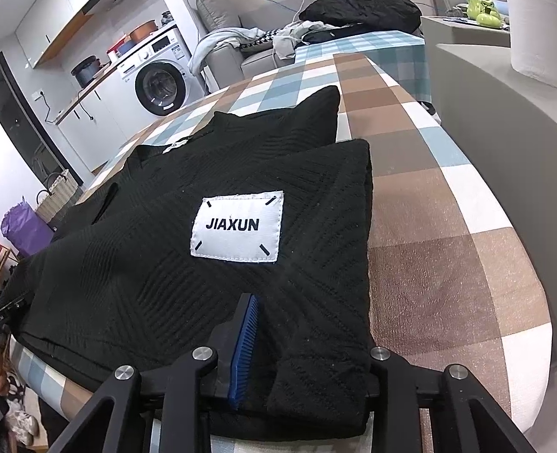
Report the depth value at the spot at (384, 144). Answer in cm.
21.8 centimetres

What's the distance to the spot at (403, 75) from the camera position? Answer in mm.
896 millimetres

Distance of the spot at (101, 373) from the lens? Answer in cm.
13.3 centimetres

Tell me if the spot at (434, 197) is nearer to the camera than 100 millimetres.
nope

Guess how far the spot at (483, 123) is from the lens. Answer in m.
0.206 metres

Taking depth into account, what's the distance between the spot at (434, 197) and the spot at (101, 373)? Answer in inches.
10.5 inches

